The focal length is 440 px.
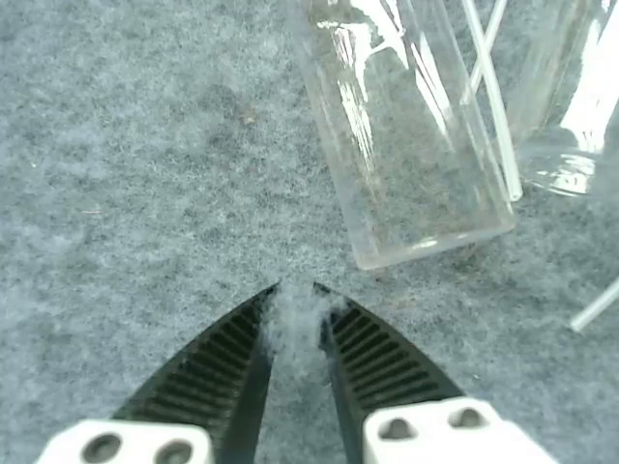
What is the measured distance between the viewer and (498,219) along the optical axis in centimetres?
13.7

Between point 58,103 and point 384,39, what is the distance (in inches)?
4.39

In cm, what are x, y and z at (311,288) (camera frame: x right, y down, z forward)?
(0.1, 1.8, 13.8)

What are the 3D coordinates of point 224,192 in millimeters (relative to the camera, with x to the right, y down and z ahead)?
(-28, -13, 142)

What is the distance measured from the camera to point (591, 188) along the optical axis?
13.7 cm

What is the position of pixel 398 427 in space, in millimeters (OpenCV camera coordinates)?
(15, 33, 74)

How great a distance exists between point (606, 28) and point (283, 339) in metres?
0.14

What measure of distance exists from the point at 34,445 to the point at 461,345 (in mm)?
138

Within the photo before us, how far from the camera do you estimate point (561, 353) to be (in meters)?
0.13

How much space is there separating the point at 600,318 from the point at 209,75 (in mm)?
146

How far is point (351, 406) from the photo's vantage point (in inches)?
3.29

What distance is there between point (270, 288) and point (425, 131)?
7.1 cm

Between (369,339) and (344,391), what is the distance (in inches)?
0.69

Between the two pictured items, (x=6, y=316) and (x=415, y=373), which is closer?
(x=415, y=373)

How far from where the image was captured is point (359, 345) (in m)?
0.10

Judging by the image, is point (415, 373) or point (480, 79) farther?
point (480, 79)

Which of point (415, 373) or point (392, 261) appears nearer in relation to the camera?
point (415, 373)

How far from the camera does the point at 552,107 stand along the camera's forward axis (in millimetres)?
140

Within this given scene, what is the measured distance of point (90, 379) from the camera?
0.456 ft

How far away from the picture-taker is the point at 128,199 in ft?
0.47

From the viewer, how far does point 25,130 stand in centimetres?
14.8
